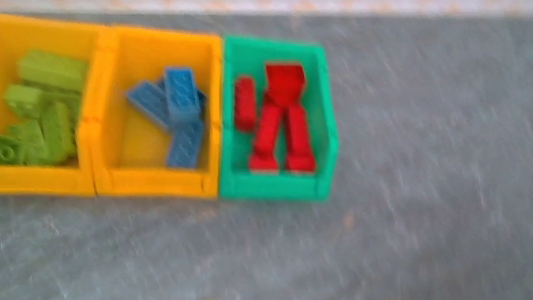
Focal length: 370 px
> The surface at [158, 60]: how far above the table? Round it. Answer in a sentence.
Its height is 4 centimetres.
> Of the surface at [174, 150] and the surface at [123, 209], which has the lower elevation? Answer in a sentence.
It's the surface at [123, 209].
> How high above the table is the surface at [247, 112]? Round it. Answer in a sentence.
It's 4 centimetres up.
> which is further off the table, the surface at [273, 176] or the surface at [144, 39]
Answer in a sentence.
It's the surface at [144, 39].
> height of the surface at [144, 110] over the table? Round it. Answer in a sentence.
Its height is 3 centimetres.
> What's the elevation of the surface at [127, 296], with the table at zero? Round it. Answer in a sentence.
It's 0 centimetres up.
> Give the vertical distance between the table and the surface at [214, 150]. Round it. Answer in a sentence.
Its height is 7 centimetres.
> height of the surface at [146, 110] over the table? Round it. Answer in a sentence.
It's 3 centimetres up.
